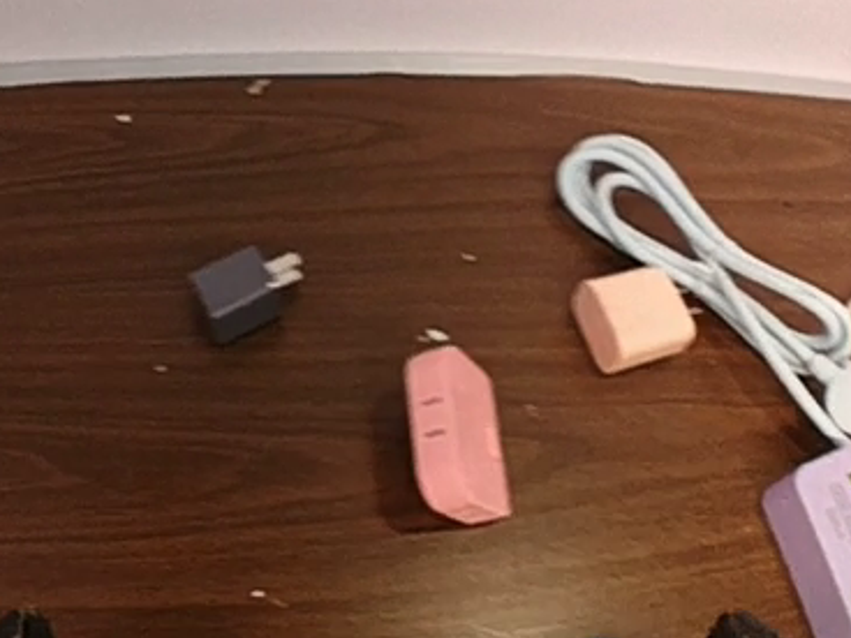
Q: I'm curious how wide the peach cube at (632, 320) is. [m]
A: Approximately 0.053 m.
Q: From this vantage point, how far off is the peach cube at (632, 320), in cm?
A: Depth: 34.0 cm.
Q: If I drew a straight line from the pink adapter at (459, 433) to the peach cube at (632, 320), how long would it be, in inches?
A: I'd say 4.4 in.
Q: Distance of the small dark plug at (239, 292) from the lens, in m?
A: Somewhere near 0.334 m.
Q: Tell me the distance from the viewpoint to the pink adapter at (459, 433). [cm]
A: Somewhere near 27.9 cm.
